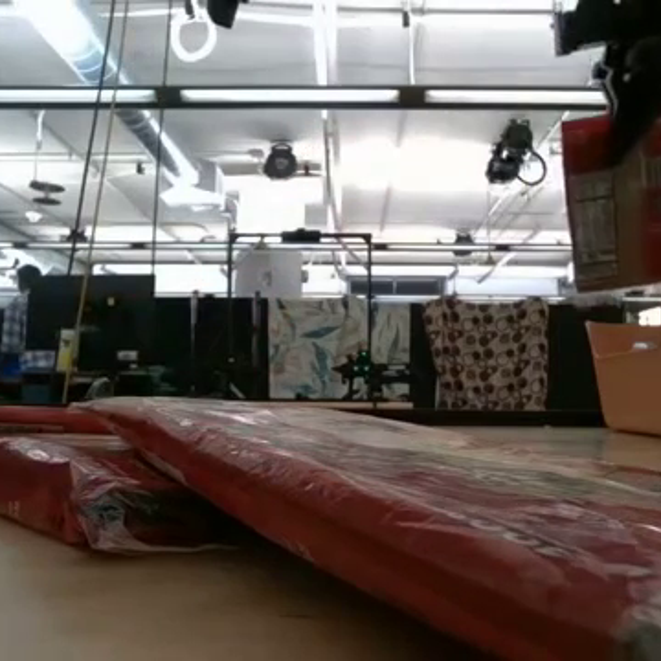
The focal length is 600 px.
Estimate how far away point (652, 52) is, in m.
0.454
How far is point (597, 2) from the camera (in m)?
0.494
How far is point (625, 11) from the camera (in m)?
0.507
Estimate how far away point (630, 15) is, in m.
0.503
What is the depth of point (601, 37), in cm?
51.7
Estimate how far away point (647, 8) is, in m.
0.503
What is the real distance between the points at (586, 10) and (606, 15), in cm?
1.7
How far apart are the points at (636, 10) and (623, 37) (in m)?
0.022
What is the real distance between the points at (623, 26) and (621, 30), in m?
0.005
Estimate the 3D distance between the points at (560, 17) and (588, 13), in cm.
3.0
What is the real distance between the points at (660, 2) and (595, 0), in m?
0.055
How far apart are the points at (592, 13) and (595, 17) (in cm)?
0.4
